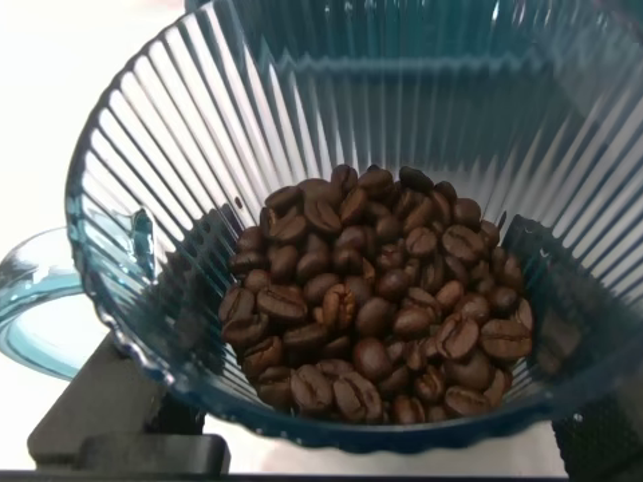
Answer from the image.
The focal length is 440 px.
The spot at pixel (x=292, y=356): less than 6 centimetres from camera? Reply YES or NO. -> NO
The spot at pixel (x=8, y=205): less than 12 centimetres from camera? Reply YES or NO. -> NO
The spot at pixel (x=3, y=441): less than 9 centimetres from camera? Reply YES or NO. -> NO
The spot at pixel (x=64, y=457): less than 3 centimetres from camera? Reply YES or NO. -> NO
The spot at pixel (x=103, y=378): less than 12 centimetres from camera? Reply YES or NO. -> YES
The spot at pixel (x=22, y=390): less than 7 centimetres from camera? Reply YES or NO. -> NO
